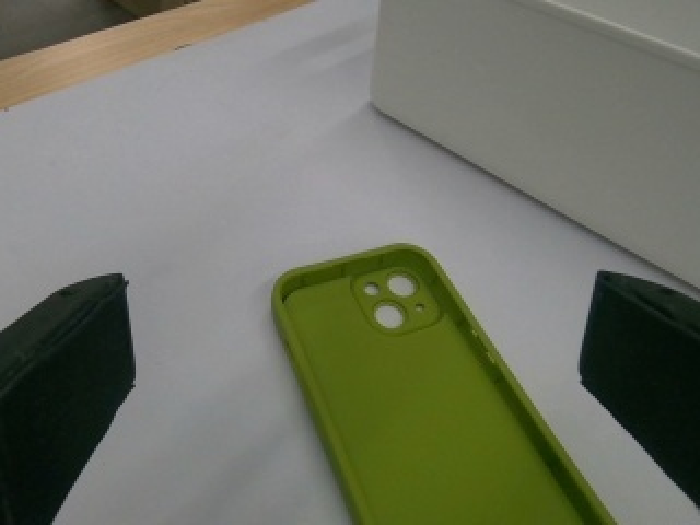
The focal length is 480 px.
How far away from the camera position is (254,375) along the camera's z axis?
18.0 centimetres

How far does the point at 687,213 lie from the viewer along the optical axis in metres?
0.218

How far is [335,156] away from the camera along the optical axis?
270 millimetres

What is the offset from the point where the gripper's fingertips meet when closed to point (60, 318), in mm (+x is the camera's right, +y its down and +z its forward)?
(-41, 1, -50)

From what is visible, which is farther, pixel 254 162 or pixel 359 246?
pixel 254 162

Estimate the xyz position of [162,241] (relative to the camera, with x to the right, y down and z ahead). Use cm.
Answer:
(-8.7, -1.0, 21.4)

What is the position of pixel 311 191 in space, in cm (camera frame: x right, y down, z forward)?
(-2.1, -3.7, 24.9)

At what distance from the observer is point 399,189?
0.853 ft

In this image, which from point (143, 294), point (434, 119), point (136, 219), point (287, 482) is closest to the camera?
point (287, 482)

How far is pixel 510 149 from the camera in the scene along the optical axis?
0.835ft

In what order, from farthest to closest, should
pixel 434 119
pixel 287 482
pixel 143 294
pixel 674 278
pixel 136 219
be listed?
pixel 434 119 > pixel 674 278 > pixel 136 219 > pixel 143 294 > pixel 287 482

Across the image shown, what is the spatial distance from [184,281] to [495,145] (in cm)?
17.4

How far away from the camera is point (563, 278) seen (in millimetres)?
234

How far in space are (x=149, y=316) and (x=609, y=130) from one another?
0.700 ft

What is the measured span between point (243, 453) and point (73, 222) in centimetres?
13.8

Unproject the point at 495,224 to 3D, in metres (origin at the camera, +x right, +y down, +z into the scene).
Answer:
(0.074, -0.020, 0.252)

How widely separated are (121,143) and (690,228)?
28.2 centimetres

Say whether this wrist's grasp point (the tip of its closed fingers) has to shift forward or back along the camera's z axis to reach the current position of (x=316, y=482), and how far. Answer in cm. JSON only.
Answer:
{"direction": "forward", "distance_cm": 4.5}

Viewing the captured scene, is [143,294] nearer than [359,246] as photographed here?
Yes

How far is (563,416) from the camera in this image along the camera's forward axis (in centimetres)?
18.8

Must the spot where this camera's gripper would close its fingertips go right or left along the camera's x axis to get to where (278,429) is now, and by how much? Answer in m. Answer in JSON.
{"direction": "left", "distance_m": 0.025}

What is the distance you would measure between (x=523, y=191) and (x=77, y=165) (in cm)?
24.0

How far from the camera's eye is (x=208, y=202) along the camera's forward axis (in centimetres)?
23.5

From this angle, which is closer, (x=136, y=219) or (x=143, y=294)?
(x=143, y=294)

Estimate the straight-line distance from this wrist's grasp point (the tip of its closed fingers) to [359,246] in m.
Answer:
0.117

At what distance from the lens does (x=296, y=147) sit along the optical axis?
0.890ft

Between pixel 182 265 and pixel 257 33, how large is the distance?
0.225m
